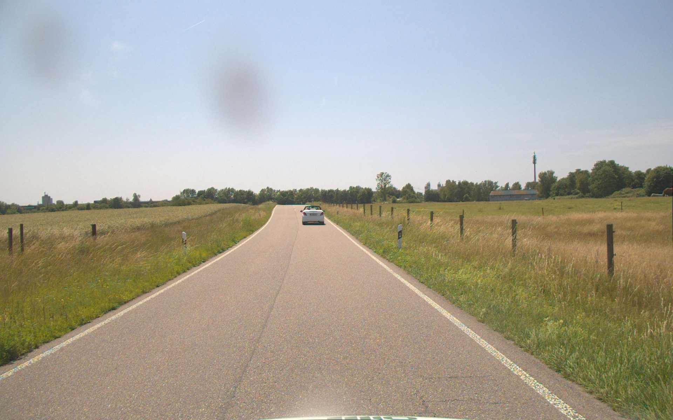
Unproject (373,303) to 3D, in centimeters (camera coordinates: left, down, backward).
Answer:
(-52, 152, -927)

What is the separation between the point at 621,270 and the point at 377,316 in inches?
216

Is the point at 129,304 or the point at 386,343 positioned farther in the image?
the point at 129,304

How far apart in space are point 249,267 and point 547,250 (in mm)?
8458

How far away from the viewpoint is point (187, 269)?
629 inches

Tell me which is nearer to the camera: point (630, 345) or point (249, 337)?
point (630, 345)

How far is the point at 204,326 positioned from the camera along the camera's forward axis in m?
7.79

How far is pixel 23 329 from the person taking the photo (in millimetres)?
7397

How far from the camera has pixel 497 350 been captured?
6265mm

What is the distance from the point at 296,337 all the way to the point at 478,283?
16.1 ft

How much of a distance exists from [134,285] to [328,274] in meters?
4.35

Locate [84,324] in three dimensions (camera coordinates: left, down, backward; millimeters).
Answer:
(3924, 1719, -8623)

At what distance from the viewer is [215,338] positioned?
22.6 ft

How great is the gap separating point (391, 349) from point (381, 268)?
8.67 meters

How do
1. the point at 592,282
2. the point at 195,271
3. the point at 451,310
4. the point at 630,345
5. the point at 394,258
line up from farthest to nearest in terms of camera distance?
1. the point at 394,258
2. the point at 195,271
3. the point at 592,282
4. the point at 451,310
5. the point at 630,345

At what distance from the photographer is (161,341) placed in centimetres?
697

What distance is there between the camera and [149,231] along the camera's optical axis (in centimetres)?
3219

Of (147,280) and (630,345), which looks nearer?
(630,345)

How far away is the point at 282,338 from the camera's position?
22.1 feet

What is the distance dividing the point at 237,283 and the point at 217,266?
423cm

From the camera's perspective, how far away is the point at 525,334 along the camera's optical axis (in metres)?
6.60

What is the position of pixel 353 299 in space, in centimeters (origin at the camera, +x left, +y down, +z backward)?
(-19, 154, -984)

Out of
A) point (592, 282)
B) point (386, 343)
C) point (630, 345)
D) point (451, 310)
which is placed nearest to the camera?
point (630, 345)
